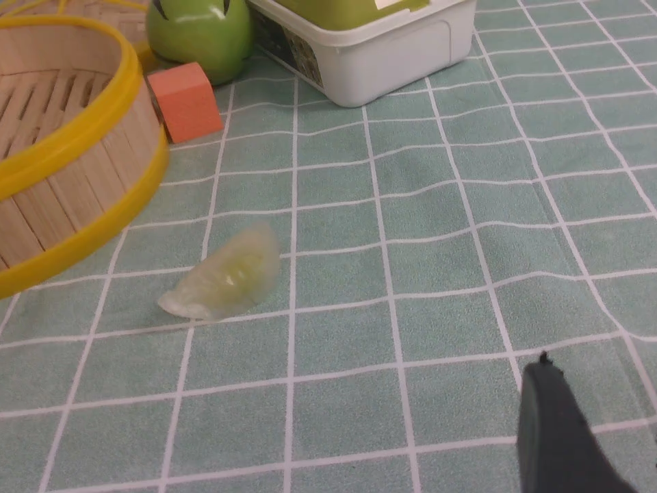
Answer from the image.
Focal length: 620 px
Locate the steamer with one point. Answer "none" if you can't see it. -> (53, 157)
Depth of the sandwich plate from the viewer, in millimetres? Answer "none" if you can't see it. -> none
